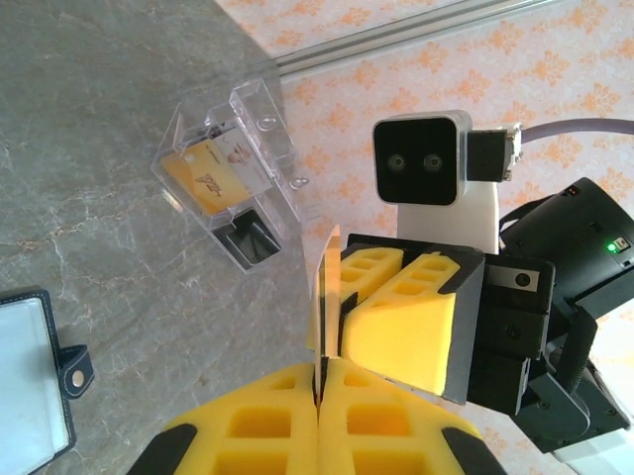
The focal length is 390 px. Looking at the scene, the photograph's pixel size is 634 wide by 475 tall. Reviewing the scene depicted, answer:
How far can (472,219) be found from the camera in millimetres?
183

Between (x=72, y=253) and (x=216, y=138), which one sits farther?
(x=216, y=138)

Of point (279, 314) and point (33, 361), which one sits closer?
point (33, 361)

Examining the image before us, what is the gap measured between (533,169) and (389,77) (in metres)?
0.304

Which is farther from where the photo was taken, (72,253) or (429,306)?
(72,253)

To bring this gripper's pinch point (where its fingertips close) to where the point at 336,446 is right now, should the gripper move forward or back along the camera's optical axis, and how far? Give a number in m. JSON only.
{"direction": "back", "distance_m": 0.036}

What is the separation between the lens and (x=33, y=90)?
0.260 m

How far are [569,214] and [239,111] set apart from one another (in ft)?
0.969

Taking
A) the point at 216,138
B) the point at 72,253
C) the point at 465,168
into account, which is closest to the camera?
the point at 465,168

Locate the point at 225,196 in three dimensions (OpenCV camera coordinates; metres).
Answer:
(-0.093, -0.045, 0.418)

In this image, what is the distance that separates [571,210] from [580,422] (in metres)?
0.125

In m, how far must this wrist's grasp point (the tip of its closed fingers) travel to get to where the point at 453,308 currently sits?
0.056

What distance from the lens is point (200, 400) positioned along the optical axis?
1.263 feet

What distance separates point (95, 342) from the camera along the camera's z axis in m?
0.280

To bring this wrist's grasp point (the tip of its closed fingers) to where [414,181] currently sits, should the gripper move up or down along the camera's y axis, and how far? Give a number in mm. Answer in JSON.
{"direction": "up", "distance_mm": 62}

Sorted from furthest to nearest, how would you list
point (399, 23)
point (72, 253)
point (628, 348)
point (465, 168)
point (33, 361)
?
1. point (399, 23)
2. point (628, 348)
3. point (72, 253)
4. point (33, 361)
5. point (465, 168)

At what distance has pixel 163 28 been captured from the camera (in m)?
0.409

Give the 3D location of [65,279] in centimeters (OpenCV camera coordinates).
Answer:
(-16.9, 2.8, 26.5)

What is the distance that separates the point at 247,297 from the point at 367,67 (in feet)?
1.667

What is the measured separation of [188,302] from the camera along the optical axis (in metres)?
0.389

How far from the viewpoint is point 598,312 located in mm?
228

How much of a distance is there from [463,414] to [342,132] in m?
0.555

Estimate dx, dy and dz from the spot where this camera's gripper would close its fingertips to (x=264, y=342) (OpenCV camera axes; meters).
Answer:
(-0.066, 0.109, 0.440)

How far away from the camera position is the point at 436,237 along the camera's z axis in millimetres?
192

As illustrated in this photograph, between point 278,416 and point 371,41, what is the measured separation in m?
0.769

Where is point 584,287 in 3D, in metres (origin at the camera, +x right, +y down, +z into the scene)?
(0.156, 0.028, 0.221)

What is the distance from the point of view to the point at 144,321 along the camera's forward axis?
0.328 metres
